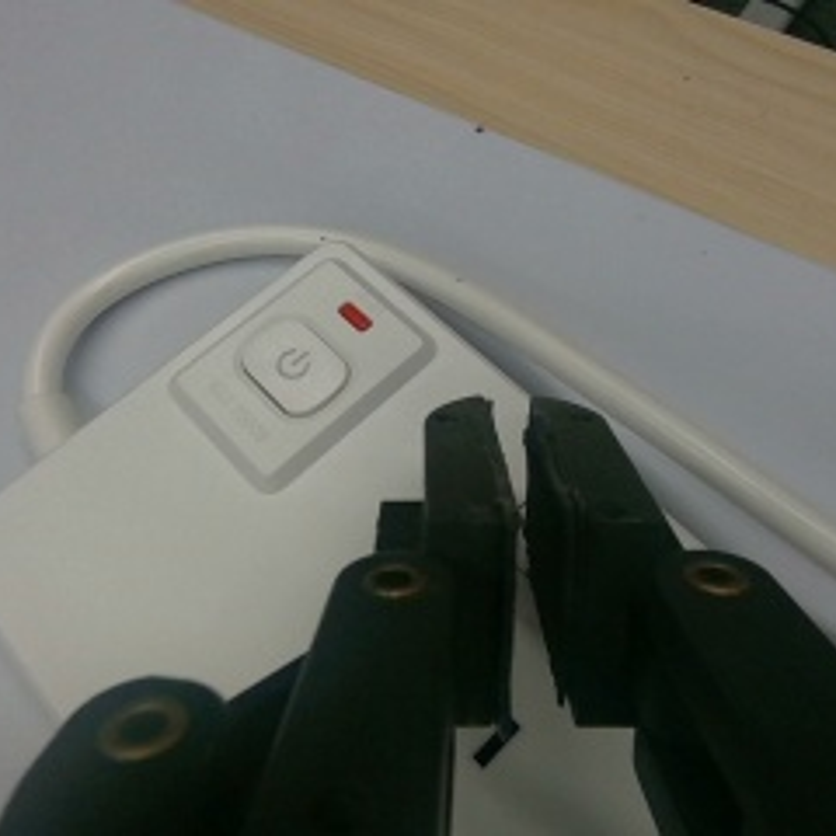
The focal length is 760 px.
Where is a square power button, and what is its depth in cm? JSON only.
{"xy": [297, 367], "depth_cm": 12.7}
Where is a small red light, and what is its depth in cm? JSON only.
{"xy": [353, 311], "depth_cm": 13.2}
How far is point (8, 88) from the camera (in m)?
0.198
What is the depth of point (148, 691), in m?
0.061
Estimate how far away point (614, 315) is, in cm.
16.2
